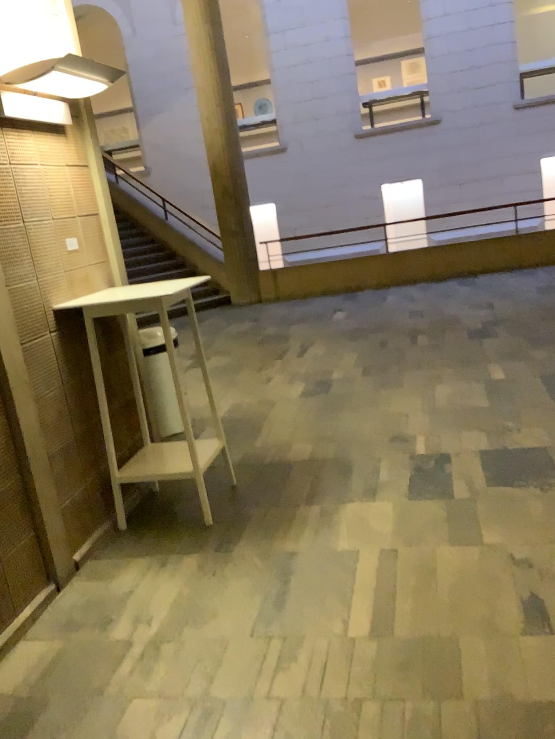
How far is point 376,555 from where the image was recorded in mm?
2921

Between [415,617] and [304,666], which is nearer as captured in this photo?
[304,666]

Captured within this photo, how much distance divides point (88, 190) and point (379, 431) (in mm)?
2236

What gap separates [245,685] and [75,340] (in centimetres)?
184

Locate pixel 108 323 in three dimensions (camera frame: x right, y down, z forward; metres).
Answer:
(-0.85, -0.23, 3.51)

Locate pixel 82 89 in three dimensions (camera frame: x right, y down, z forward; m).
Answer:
(-0.87, -1.26, 3.10)

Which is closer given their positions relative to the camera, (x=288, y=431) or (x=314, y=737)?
(x=314, y=737)

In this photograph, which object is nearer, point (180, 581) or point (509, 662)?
point (509, 662)

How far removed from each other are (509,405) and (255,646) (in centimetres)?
266

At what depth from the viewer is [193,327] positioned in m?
3.75

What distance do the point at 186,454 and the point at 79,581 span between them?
85cm

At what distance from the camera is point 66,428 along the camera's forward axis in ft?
10.7

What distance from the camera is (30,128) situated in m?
3.11

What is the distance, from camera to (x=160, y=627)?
2655 millimetres

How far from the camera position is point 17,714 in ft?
7.48

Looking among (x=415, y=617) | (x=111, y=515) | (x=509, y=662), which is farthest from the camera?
(x=111, y=515)

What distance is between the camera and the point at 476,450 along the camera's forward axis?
3.85m

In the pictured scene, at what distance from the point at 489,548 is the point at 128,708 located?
1516 mm

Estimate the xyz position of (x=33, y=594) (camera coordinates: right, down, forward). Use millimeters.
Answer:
(-993, 917, 2825)

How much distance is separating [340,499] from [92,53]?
9.13 feet

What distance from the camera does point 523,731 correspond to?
1904 millimetres

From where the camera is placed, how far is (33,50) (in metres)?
3.25

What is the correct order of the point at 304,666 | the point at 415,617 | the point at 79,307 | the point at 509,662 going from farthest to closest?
the point at 79,307, the point at 415,617, the point at 304,666, the point at 509,662
